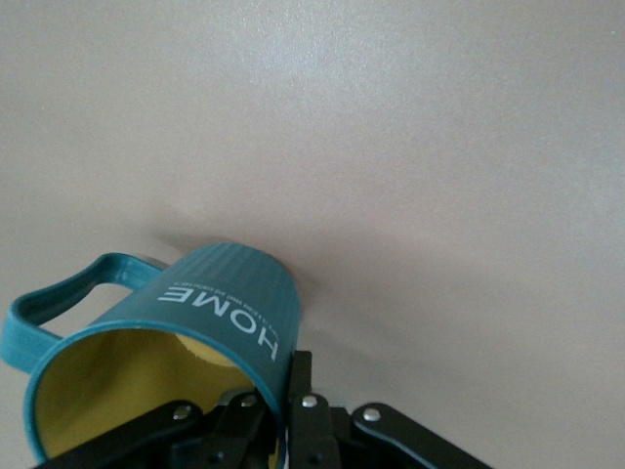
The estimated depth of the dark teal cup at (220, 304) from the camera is 12.8 cm.
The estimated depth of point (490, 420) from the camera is 22.0 cm.
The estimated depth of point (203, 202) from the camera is 20.1 cm.
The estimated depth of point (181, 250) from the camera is 20.7 cm.
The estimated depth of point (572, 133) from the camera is 18.7 cm.
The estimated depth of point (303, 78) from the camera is 18.6 cm.
